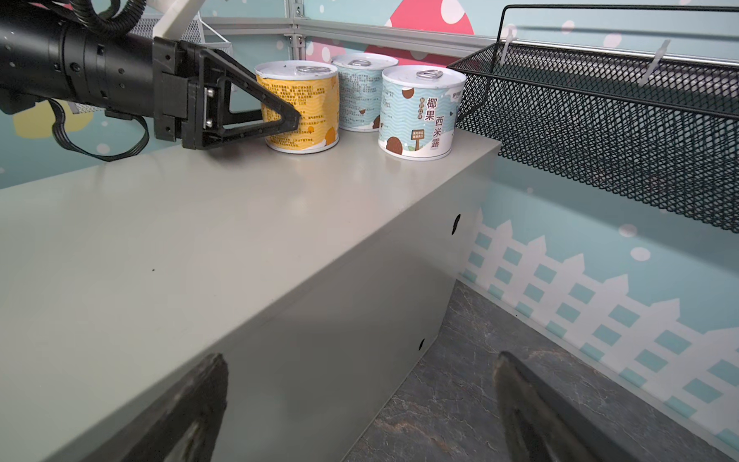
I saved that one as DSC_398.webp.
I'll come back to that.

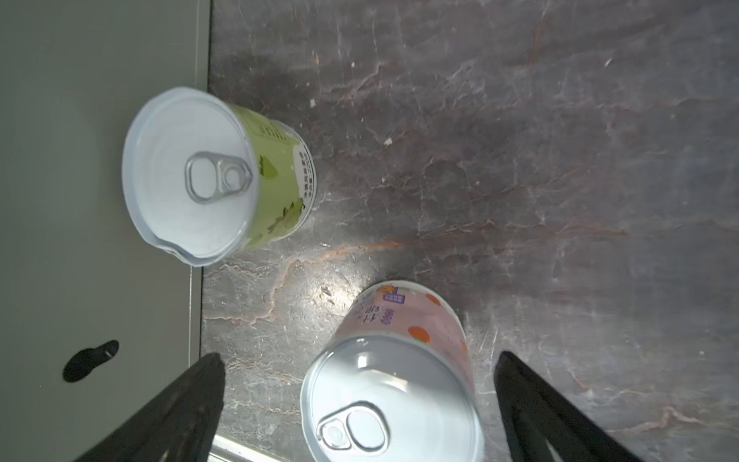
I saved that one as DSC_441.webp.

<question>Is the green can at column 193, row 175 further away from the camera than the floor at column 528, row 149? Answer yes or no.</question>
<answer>no</answer>
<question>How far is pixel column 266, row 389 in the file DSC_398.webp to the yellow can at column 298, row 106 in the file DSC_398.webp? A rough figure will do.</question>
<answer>20 centimetres</answer>
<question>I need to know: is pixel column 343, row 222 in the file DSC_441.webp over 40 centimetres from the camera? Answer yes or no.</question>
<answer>no</answer>
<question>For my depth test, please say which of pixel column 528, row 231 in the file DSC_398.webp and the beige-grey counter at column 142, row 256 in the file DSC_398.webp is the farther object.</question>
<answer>pixel column 528, row 231 in the file DSC_398.webp</answer>
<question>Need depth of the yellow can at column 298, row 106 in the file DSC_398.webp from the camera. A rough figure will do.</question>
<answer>23 centimetres</answer>
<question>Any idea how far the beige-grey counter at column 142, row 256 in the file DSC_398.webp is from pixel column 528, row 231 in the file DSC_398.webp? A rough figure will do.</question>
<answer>57 centimetres</answer>
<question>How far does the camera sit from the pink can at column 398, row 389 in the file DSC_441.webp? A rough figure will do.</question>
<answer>11 centimetres</answer>
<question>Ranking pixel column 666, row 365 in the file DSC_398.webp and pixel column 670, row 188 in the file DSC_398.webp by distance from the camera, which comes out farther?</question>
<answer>pixel column 666, row 365 in the file DSC_398.webp</answer>
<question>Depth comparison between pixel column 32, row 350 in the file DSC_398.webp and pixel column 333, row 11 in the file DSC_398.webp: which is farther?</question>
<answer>pixel column 333, row 11 in the file DSC_398.webp</answer>
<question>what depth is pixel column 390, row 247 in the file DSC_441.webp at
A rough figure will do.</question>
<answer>17 centimetres</answer>
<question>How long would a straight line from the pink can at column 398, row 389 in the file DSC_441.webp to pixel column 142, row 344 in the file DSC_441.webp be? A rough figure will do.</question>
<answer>16 centimetres</answer>
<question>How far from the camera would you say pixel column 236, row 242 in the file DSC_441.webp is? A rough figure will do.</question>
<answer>12 centimetres</answer>
